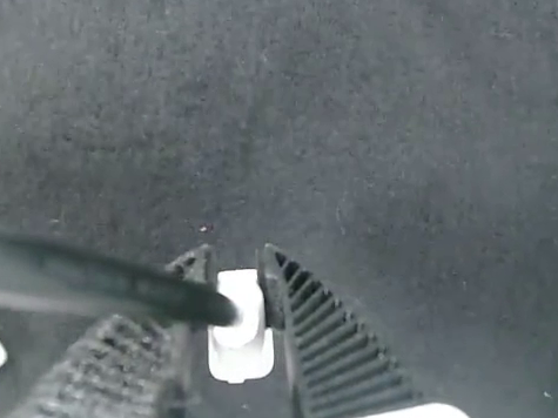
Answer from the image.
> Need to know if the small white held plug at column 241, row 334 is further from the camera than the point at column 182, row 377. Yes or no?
yes
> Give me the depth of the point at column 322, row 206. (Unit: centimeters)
It's about 19 centimeters away.
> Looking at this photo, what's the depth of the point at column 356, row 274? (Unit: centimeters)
Roughly 19 centimeters.
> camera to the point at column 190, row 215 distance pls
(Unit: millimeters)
Approximately 192 millimeters.
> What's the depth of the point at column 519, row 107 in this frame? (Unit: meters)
It's about 0.19 meters away.
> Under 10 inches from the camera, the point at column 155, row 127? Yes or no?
yes
